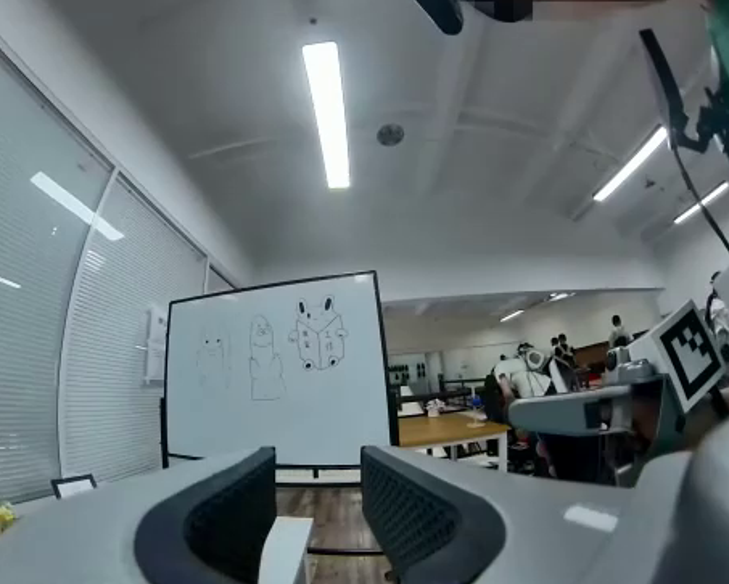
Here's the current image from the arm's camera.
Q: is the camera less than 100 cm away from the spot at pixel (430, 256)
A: No
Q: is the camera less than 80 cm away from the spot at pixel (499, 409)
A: No
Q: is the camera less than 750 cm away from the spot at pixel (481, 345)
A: Yes
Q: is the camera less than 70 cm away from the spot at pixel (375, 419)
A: No
